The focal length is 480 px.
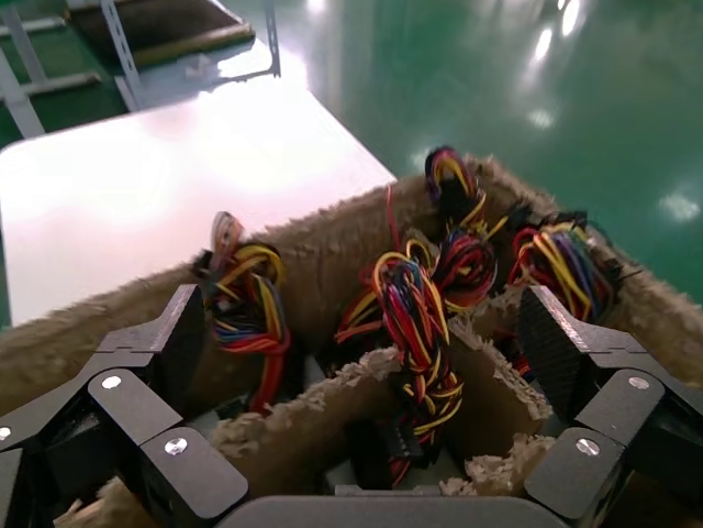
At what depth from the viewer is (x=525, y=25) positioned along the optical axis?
99.42 inches

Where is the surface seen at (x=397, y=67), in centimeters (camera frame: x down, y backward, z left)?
(-90.7, -223.3, -20.8)

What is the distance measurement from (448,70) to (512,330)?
6.959ft

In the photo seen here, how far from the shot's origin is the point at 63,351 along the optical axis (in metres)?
0.255

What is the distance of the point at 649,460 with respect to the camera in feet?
0.320

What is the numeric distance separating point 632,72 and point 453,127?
3.090 ft

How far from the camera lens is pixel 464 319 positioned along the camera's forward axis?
28.4 cm

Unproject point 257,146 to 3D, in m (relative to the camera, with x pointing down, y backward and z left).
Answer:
(-0.199, -0.812, 0.161)

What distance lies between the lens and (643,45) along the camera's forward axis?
92.01 inches

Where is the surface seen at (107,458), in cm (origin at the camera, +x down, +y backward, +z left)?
(3.9, -9.3, 4.9)

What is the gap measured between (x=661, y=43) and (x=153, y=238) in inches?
104.12

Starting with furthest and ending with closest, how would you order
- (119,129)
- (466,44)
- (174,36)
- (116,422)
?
1. (466,44)
2. (174,36)
3. (119,129)
4. (116,422)

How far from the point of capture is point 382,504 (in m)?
0.064

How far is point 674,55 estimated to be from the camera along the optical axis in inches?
89.10

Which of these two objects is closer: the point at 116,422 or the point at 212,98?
the point at 116,422

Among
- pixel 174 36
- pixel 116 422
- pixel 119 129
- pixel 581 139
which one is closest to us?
pixel 116 422

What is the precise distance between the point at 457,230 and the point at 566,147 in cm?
174.0

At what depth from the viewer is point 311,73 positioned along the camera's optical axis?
2.211 metres

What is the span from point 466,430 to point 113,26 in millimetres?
1392

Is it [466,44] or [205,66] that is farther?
[466,44]

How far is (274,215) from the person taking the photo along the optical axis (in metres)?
0.699

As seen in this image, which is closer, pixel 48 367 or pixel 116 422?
pixel 116 422

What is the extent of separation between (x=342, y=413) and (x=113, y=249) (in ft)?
1.703
